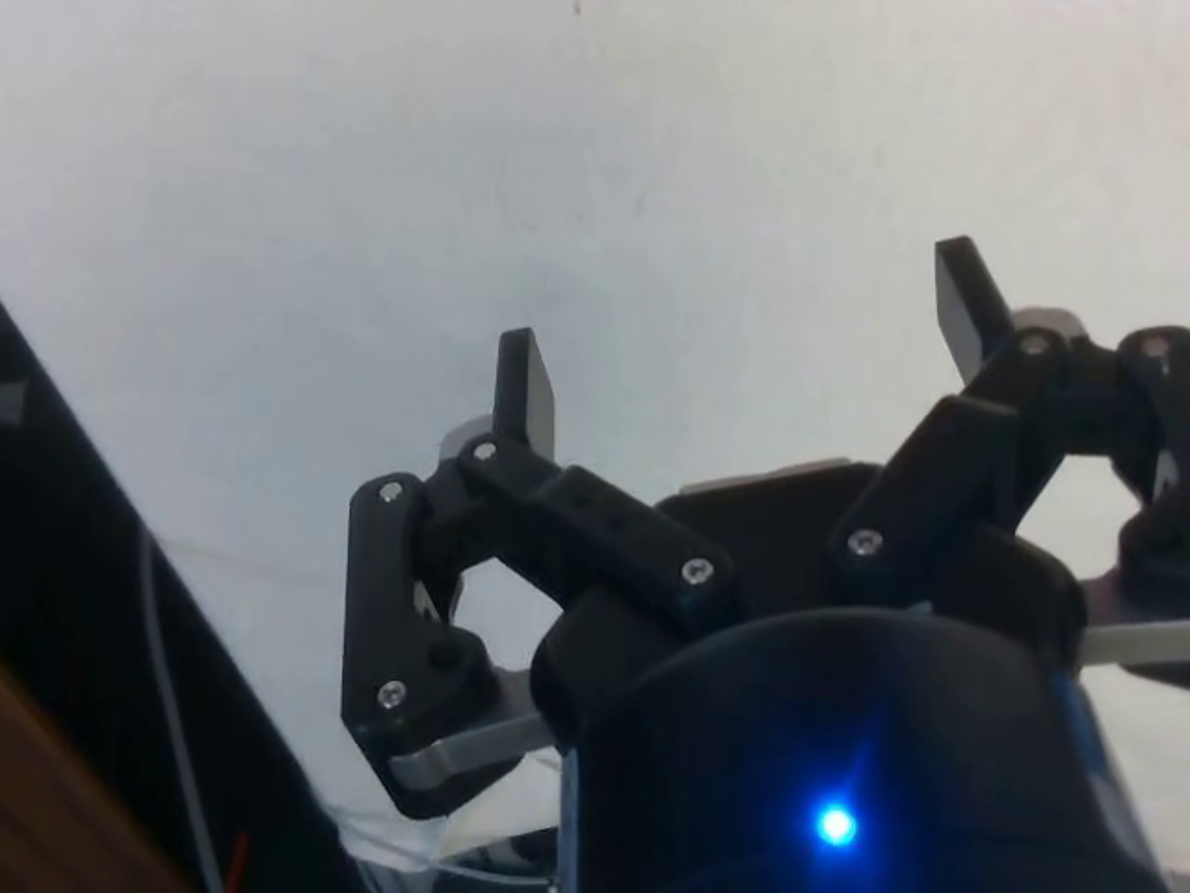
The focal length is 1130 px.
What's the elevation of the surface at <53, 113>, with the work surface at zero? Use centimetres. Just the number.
0.0

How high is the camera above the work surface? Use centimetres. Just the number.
42.6

